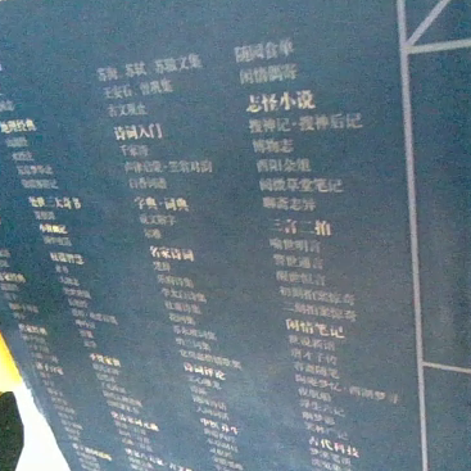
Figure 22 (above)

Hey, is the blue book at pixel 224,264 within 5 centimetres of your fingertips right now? Yes
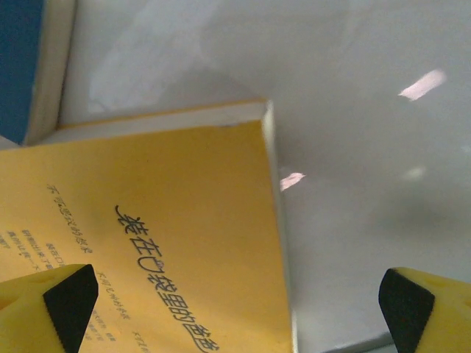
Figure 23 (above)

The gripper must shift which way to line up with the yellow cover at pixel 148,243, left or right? Left
